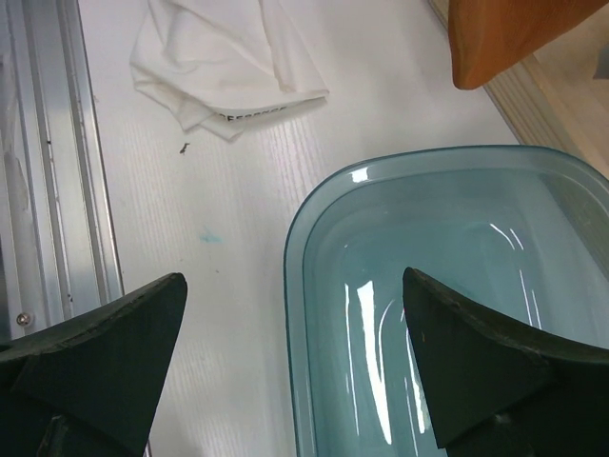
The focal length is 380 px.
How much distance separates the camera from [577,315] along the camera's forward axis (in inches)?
13.30

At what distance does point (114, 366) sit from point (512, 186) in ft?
0.985

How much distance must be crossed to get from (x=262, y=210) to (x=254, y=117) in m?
0.089

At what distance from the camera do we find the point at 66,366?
7.6cm

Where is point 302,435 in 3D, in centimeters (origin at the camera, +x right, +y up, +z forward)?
(-0.3, -12.8, 23.4)

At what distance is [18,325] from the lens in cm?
29.7

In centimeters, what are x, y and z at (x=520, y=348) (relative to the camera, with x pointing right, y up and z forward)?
(4.1, -2.2, 7.1)

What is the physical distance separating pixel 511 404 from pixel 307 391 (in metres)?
0.190

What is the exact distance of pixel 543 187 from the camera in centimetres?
29.2

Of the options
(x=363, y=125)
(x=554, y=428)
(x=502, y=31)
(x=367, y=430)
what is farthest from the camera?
(x=363, y=125)

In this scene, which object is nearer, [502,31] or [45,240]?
[502,31]

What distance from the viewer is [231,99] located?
0.338 metres

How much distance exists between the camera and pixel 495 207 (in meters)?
0.333

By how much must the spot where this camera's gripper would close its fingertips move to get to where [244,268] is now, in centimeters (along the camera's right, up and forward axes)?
(-4.8, -1.3, 17.4)

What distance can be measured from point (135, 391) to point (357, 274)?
0.243 metres

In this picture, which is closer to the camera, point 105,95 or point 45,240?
point 45,240

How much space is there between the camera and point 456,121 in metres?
0.368

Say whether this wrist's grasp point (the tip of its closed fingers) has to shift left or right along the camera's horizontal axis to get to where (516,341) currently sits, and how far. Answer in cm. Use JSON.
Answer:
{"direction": "right", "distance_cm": 4.8}

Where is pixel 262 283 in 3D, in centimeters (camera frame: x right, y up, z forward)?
(-3.8, -4.4, 32.3)

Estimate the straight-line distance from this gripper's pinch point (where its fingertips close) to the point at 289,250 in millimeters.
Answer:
104

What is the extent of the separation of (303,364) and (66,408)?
18.1 centimetres

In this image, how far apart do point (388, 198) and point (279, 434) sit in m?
0.210

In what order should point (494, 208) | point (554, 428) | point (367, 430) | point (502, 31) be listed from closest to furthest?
point (554, 428) → point (502, 31) → point (367, 430) → point (494, 208)

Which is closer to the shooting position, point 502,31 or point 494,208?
point 502,31

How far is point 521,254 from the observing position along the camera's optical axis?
0.345 m

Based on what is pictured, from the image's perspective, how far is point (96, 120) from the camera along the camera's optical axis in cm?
33.6

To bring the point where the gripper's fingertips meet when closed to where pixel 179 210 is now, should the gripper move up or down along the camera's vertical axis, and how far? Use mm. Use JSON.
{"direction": "up", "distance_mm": 37}
